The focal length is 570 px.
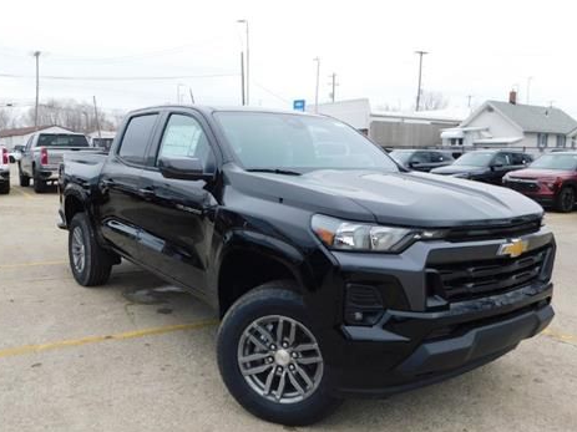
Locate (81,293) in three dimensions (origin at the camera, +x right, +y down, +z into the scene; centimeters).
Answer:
(-216, 81, 601)

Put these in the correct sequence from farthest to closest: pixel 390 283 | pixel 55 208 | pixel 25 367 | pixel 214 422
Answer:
pixel 55 208, pixel 25 367, pixel 214 422, pixel 390 283

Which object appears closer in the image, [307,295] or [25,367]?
[307,295]

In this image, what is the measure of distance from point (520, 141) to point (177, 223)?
4613 centimetres

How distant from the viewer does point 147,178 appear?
15.3 feet

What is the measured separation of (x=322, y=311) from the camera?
9.42ft

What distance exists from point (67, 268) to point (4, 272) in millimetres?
710

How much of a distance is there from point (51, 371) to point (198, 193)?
1.61 metres

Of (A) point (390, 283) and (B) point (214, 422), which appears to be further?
(B) point (214, 422)

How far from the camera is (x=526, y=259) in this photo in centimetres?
332

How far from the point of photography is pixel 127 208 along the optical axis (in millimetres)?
5019

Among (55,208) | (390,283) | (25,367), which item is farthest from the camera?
(55,208)

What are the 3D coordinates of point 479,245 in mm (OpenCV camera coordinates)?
(1003, 158, 2971)

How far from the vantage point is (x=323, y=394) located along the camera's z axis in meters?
3.03

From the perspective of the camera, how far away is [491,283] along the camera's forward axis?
3071 millimetres

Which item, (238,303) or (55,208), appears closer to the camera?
(238,303)

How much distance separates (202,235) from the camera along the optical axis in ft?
12.6

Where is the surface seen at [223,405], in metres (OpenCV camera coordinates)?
(-0.40, 1.16, 3.49)

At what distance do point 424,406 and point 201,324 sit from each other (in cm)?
220

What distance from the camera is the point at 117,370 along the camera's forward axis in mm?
4006

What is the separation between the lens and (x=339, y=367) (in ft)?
9.39

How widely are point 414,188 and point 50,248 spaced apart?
6.77 m

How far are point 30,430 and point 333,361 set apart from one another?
69.0 inches
